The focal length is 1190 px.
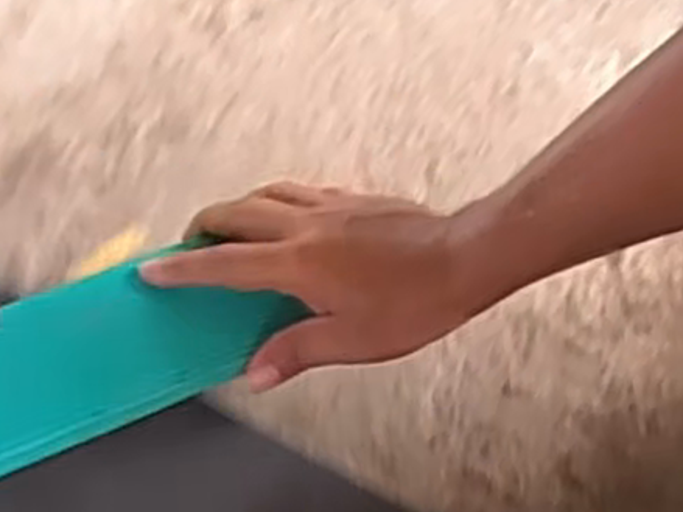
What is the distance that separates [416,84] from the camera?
80.8 centimetres

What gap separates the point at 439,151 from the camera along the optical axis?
2.556 feet

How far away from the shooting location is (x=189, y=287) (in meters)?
0.63

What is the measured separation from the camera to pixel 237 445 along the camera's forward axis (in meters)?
0.65

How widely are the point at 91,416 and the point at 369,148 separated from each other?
29.0cm

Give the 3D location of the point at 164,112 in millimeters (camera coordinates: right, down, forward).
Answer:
(-116, -93, 805)

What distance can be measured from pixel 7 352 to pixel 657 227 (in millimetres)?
319

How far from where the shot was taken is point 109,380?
593mm

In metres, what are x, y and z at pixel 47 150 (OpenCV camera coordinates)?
(-0.192, -0.068, 0.803)

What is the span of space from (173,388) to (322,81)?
0.946ft

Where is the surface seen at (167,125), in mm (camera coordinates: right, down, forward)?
(-112, -83, 788)

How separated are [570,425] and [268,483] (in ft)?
0.60

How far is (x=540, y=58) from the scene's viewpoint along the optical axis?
806mm

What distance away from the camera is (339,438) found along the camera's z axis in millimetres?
700

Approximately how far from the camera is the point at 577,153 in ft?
1.83

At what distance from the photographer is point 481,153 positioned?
0.77 m
